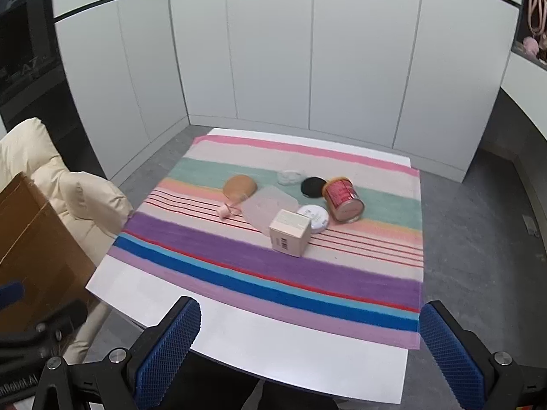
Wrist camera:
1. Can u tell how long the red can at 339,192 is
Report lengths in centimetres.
8.4cm
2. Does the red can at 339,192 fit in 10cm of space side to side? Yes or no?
yes
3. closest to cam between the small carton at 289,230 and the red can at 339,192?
the small carton
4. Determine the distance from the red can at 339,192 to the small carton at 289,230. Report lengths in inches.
4.6in
